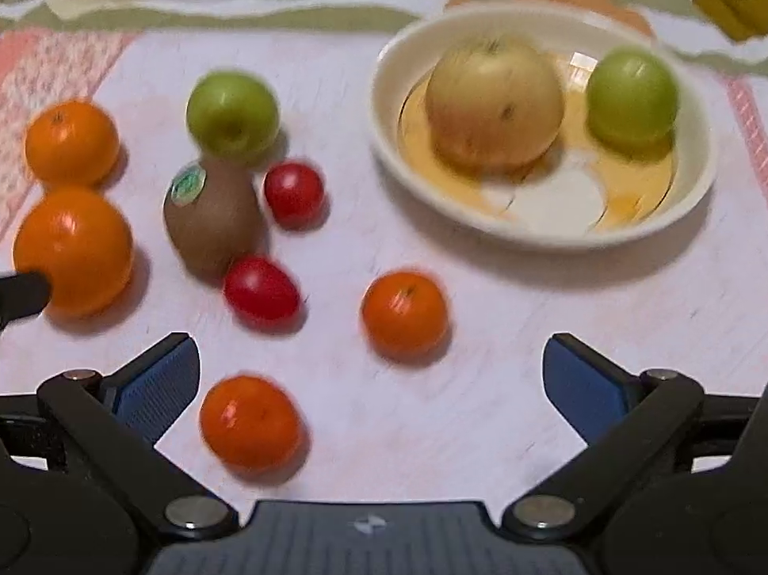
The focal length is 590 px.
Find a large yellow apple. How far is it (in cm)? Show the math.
Position in the image: (494, 102)
Opposite edges: (425, 108), (564, 108)
Size in the image = 564 − 425 = 139 px
True size ≈ 7.1 cm
Distance = focal length × true size / size in the image = 590 × 7.1 / 139 = 30.1 cm
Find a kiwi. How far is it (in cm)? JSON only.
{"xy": [212, 220], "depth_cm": 26.3}
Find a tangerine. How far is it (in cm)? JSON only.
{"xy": [249, 420], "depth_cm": 20.6}
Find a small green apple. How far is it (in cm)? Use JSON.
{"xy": [633, 93], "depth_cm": 28.9}
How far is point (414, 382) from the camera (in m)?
0.24
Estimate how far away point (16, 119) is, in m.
0.38
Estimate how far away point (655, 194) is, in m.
0.29
